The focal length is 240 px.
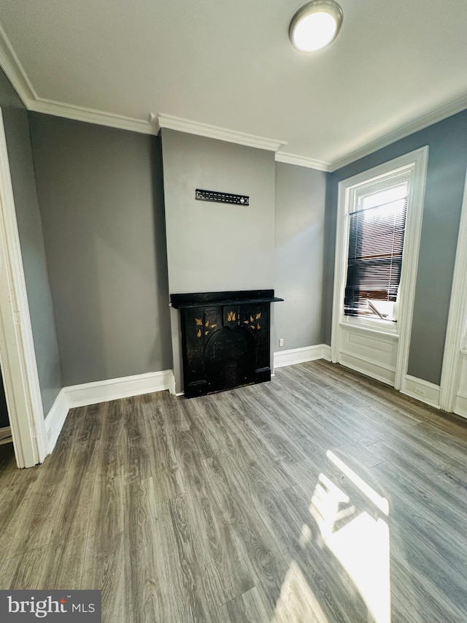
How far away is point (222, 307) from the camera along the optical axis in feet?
8.71

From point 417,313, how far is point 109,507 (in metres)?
3.13

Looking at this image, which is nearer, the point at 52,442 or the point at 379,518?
the point at 379,518

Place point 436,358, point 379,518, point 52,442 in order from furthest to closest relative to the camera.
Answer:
point 436,358, point 52,442, point 379,518

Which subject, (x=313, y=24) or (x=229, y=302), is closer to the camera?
(x=313, y=24)

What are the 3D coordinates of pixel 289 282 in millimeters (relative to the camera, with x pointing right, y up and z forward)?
(794, 415, 3352)

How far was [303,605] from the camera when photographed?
96 cm

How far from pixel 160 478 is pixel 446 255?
3104 millimetres

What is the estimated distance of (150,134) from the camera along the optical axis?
7.97 ft

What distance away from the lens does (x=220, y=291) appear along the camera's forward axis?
270cm

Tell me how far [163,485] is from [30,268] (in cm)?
185

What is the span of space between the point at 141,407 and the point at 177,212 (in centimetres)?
205

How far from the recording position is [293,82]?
1.83 metres

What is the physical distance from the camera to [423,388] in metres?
2.48

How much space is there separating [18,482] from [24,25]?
2.83 meters

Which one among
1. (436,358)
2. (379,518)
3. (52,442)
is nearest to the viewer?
(379,518)

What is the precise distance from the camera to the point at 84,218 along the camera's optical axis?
7.48 ft

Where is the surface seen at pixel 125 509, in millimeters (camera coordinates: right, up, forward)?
(-627, -1152, 1372)

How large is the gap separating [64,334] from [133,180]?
5.59 feet

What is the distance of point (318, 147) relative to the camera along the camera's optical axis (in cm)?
288

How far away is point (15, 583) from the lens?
1024 millimetres

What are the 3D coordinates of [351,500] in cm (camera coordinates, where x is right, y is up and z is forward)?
(71, -114, 142)

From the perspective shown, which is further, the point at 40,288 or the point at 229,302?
the point at 229,302
